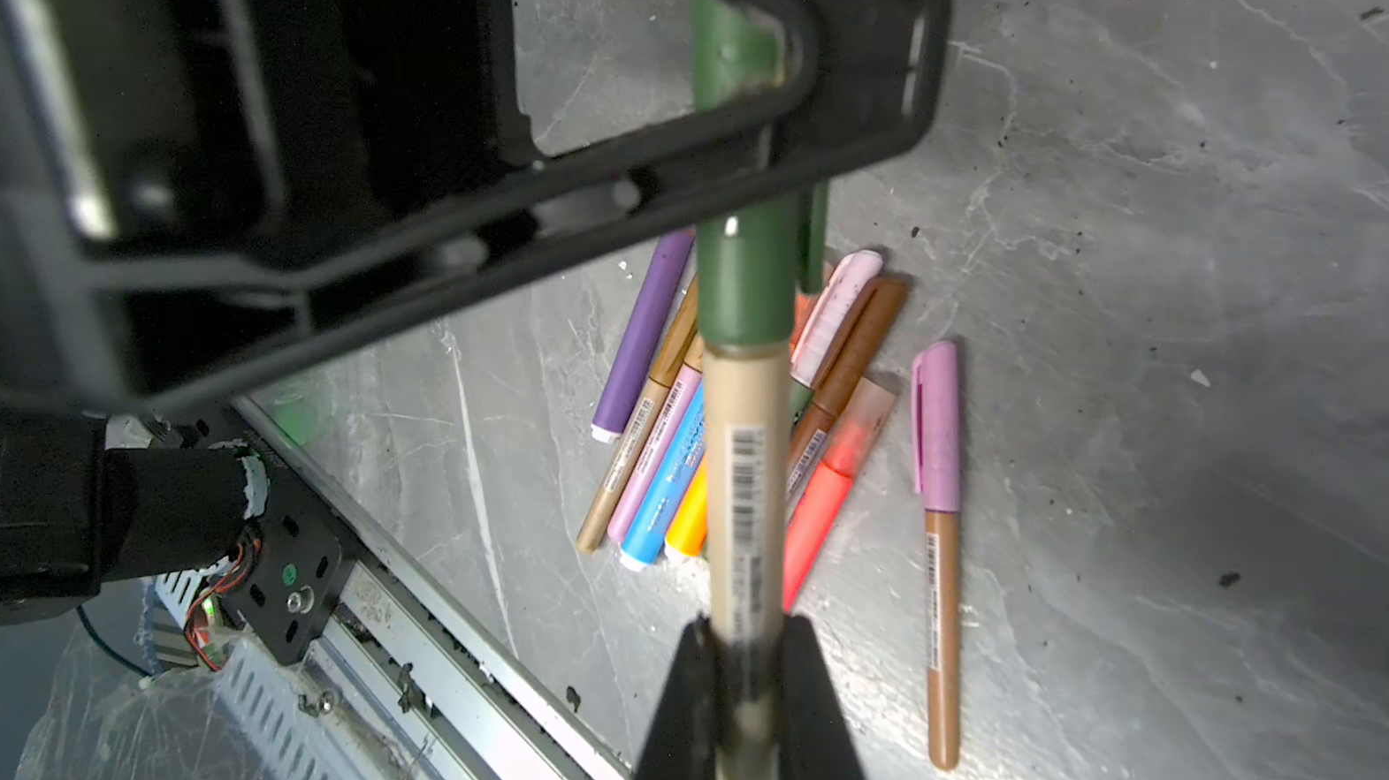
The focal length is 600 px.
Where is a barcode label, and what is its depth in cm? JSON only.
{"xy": [929, 533], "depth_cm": 21.7}
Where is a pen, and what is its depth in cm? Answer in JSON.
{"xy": [935, 407], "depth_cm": 22.4}
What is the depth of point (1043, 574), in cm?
21.1
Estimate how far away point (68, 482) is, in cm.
27.8
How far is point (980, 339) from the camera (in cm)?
23.3
